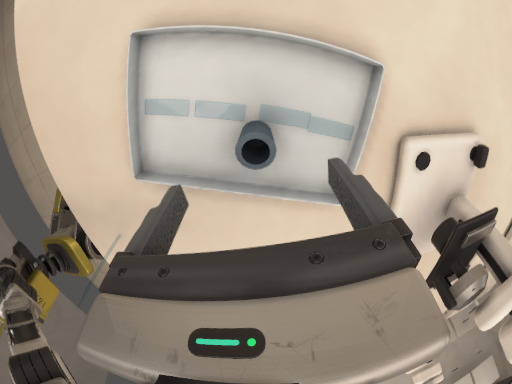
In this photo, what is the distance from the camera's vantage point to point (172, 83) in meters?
0.261

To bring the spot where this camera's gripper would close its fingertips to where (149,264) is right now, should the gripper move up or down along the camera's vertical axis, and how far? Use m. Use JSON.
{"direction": "down", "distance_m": 0.034}

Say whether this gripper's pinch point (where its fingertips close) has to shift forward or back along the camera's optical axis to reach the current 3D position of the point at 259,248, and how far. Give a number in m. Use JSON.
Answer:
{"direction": "back", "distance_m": 0.087}

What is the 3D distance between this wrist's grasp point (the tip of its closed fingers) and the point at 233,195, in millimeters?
218

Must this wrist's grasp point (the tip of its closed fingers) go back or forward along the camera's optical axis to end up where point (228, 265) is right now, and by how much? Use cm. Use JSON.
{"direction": "back", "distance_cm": 9.1}

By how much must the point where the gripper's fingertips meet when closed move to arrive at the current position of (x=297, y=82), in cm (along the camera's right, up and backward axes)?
(6.0, 14.8, -11.0)

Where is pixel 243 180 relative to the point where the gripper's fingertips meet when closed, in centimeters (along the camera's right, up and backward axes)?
(-1.9, 1.2, -19.4)

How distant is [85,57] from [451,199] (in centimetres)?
78.6

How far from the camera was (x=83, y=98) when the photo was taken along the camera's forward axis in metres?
0.260

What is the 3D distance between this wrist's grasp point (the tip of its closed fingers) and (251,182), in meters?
0.195

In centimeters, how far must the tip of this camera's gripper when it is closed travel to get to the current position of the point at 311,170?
20.7

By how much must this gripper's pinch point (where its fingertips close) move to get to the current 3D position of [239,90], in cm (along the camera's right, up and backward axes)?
(-2.2, 13.7, -11.7)

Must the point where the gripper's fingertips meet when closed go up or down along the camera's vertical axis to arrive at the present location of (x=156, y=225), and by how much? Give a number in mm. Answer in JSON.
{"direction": "down", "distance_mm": 26}

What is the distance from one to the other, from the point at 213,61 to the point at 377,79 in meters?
0.235

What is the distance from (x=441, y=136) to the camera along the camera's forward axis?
0.887 feet

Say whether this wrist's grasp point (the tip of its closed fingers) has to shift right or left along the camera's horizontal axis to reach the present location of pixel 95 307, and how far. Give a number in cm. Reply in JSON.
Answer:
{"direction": "left", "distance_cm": 5.4}

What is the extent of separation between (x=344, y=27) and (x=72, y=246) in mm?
870

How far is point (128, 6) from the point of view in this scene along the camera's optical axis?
0.186 meters

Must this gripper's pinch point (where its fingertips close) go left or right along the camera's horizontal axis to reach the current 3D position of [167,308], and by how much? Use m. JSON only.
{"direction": "left", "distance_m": 0.024}

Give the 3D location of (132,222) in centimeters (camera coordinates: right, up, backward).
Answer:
(-27.7, -6.8, -40.6)
